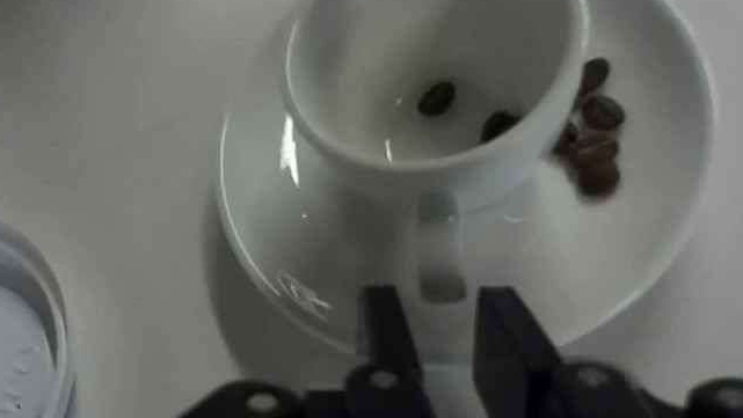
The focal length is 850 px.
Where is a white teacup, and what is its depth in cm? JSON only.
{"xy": [453, 8], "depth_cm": 19.1}
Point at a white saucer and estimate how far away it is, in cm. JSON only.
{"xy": [583, 251], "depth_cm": 19.7}
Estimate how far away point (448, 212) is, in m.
0.167
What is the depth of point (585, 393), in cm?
12.4
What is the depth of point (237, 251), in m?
0.213
